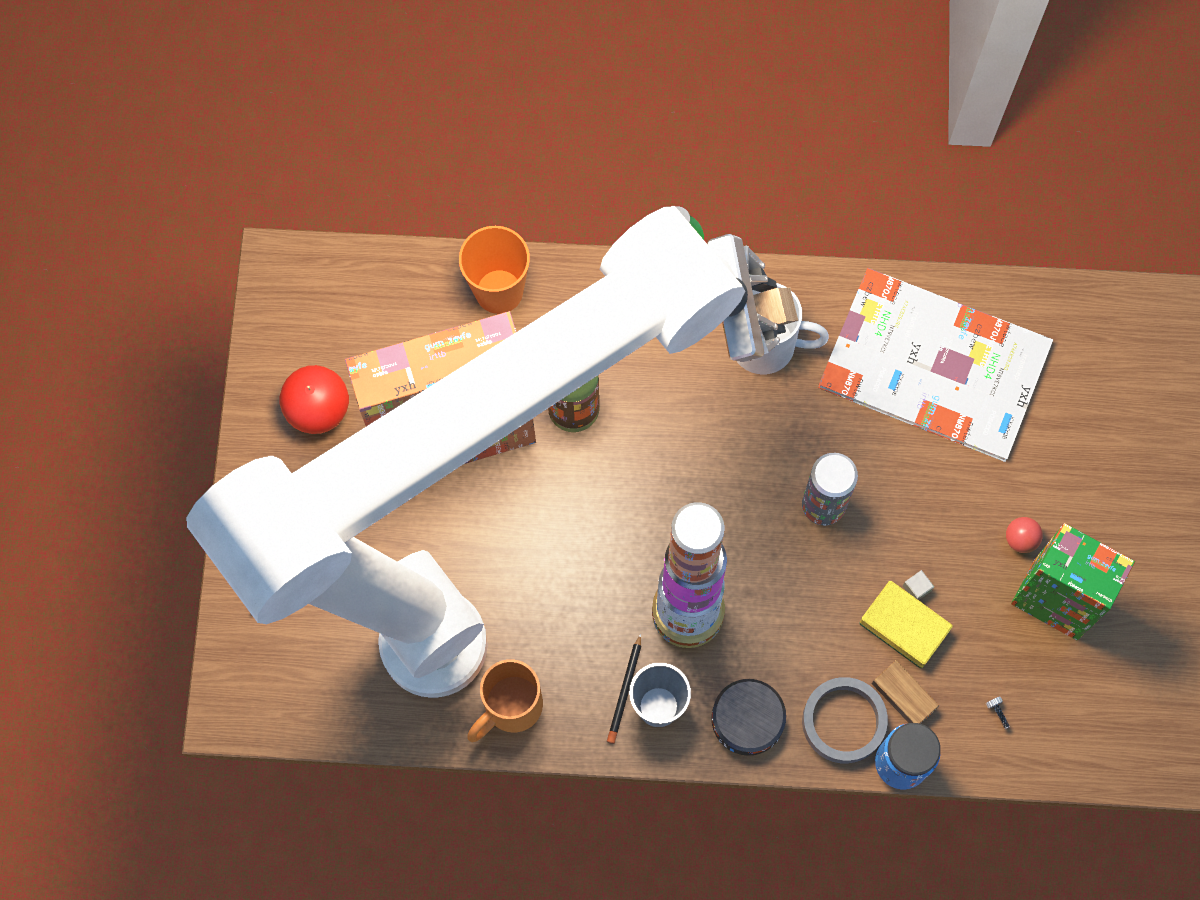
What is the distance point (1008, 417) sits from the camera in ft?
8.184

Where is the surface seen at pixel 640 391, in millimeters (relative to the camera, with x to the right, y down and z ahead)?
(49, -71, 2522)

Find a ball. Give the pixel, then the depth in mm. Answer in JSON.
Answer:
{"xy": [1024, 535], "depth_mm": 2422}

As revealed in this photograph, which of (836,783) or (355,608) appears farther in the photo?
(836,783)

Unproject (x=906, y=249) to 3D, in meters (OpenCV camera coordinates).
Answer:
(0.505, -0.331, 3.402)

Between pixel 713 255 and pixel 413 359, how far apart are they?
41.6cm

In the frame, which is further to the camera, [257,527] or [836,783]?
[836,783]

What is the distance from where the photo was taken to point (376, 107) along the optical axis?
348.5 centimetres

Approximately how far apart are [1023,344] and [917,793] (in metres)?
0.565

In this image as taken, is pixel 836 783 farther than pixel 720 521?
Yes

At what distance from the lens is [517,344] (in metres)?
1.848

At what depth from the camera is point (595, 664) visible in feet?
7.954

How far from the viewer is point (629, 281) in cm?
191.1

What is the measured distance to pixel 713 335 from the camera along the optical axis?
2.542 metres

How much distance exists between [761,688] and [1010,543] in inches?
13.61

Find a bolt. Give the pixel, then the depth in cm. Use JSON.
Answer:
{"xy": [998, 710], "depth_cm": 239.2}

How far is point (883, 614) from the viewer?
7.900ft

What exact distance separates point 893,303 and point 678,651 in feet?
1.668

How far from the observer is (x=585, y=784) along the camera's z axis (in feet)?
10.340
